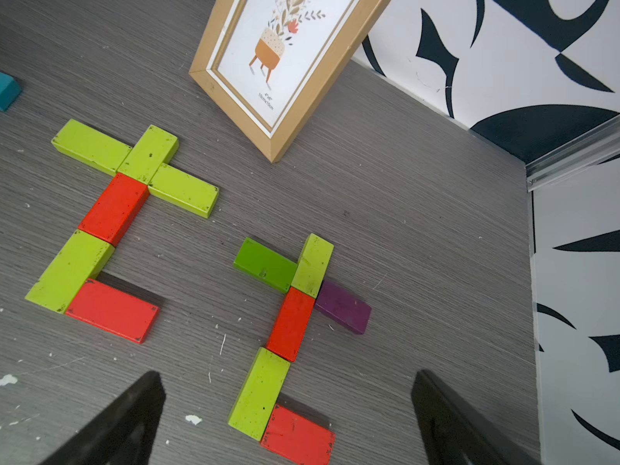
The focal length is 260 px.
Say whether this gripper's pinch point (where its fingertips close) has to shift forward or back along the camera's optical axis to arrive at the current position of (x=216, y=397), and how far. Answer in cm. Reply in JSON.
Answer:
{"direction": "forward", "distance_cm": 12.1}

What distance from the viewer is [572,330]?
0.377 meters

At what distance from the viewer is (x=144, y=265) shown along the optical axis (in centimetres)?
23.0

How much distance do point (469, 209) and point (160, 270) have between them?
41.2cm

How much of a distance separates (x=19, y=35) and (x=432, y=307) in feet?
1.798

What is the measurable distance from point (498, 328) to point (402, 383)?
6.30 inches

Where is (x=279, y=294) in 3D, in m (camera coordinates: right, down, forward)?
(-0.032, 0.059, 0.261)

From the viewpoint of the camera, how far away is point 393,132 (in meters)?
0.401

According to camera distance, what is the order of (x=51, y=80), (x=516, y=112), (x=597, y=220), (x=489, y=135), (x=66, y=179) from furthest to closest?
(x=489, y=135)
(x=516, y=112)
(x=597, y=220)
(x=51, y=80)
(x=66, y=179)

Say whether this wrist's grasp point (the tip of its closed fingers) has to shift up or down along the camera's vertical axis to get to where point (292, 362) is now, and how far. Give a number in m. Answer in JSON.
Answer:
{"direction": "down", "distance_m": 0.063}

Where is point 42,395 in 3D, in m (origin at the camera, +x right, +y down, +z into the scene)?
(-0.203, 0.115, 0.181)

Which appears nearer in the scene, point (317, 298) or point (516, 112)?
point (317, 298)

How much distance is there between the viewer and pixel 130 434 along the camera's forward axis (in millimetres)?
71

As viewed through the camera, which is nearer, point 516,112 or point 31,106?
point 31,106

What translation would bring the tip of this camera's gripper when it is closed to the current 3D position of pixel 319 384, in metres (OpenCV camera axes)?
(0.014, 0.083, 0.151)

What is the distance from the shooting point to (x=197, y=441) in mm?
202

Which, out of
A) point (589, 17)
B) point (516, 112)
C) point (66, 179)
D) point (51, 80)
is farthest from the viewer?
point (516, 112)

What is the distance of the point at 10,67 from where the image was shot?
0.824 feet

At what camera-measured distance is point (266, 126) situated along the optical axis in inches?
11.17

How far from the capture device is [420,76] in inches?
17.61

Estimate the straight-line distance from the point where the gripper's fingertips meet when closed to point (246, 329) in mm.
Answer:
159

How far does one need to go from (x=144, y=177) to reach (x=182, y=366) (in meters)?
0.166

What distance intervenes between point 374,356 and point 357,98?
0.334 meters

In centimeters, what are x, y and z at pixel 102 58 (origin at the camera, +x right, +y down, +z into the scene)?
(-24.2, -18.9, 28.7)

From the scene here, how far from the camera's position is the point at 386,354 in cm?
27.7

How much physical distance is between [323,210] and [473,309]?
8.71 inches

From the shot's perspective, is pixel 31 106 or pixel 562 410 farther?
pixel 562 410
